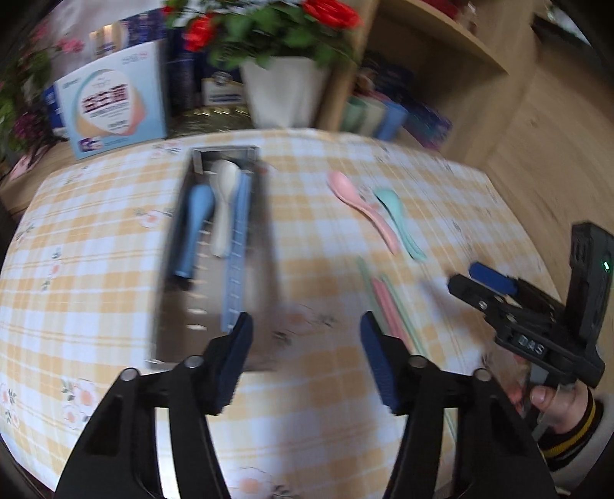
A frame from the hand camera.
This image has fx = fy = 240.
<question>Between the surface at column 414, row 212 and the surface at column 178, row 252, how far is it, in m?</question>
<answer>~0.342 meters</answer>
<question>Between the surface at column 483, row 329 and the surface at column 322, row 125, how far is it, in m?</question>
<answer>~0.466 meters</answer>
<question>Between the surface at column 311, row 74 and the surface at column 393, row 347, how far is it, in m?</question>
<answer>~0.419 meters</answer>
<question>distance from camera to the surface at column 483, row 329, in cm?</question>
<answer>~24.2 centimeters</answer>
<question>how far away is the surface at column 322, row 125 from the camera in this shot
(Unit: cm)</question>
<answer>~43.6 centimeters</answer>
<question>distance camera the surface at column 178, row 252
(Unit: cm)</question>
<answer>~22.0 centimeters</answer>
